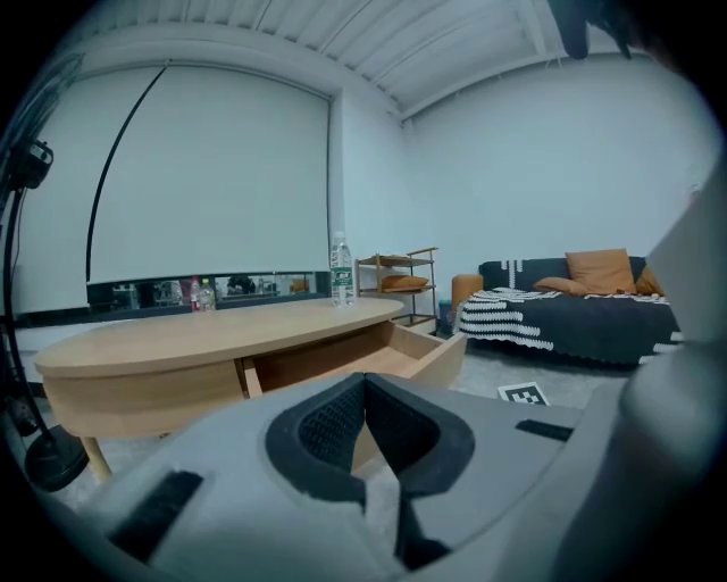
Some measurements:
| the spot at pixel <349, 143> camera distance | 1.261 m |
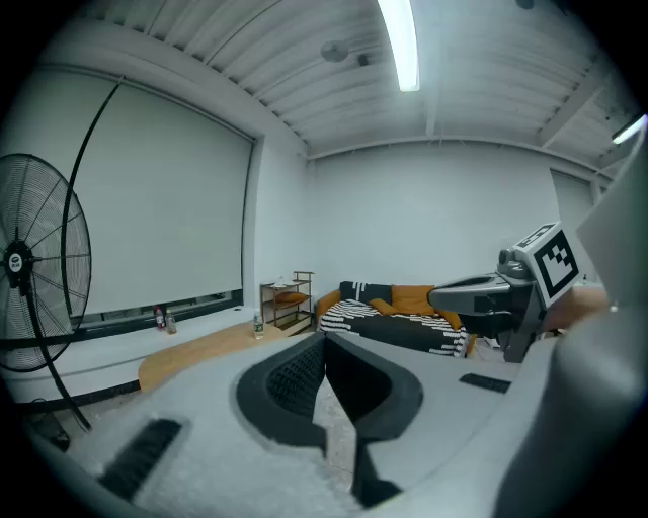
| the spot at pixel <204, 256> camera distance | 1.333 m |
